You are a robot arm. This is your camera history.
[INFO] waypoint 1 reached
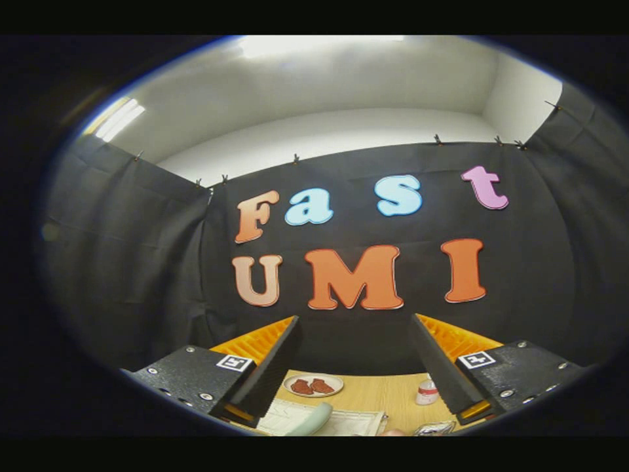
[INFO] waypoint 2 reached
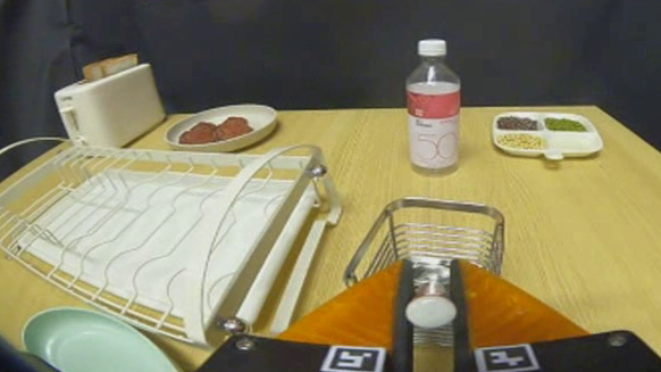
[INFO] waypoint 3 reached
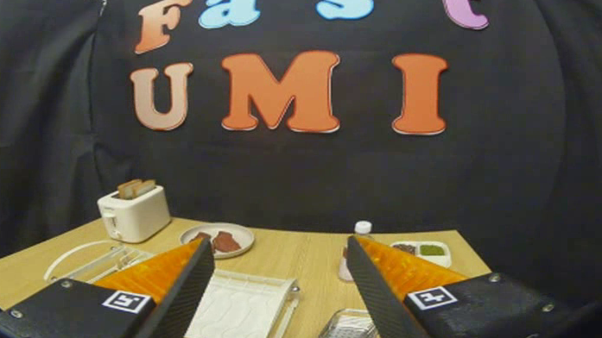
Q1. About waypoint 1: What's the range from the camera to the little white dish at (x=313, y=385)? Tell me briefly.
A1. Estimated at 59.2 cm.

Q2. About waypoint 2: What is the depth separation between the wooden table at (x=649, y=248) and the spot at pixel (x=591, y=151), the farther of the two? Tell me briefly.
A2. Roughly 14.9 cm.

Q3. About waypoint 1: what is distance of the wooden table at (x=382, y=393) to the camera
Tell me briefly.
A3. Depth: 50.8 cm.

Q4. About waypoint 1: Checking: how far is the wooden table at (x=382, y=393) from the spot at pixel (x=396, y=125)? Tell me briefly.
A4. That's roughly 196.1 cm.

